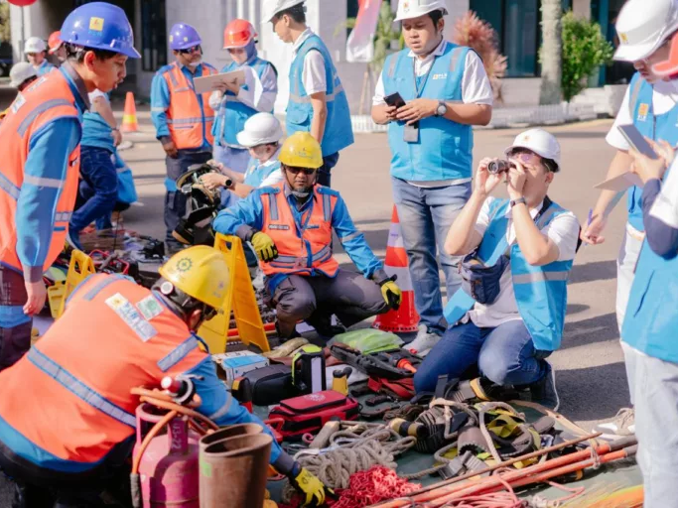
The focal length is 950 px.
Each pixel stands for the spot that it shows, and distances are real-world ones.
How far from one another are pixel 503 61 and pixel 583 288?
1753 centimetres

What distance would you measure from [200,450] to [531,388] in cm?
271

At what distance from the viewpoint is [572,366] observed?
19.9 ft

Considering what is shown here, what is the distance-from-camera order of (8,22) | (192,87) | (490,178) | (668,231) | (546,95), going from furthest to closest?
(8,22) → (546,95) → (192,87) → (490,178) → (668,231)

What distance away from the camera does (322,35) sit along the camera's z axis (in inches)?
888

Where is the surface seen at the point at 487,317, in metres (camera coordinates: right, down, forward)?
(0.85, 0.36, 5.39)

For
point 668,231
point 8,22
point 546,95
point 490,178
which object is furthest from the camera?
point 8,22

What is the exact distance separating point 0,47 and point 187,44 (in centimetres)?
3320

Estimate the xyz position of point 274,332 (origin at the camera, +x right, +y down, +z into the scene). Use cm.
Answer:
(-45, 56, 666)

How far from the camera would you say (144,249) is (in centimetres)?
832

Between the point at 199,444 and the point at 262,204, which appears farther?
the point at 262,204

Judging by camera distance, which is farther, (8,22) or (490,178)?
(8,22)

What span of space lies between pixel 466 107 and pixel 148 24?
27591 millimetres

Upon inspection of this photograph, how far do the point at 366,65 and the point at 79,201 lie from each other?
49.3 feet

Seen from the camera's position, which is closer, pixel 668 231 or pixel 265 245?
pixel 668 231

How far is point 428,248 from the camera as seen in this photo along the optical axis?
6.30m

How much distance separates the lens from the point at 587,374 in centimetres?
593

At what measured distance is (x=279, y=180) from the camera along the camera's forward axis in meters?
6.62

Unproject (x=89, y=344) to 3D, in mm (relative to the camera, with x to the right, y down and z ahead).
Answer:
(-885, 323, 3350)

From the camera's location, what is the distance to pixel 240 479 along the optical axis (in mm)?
3178

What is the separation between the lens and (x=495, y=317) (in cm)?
537

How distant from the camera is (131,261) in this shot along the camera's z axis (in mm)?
7561

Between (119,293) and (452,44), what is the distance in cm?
369
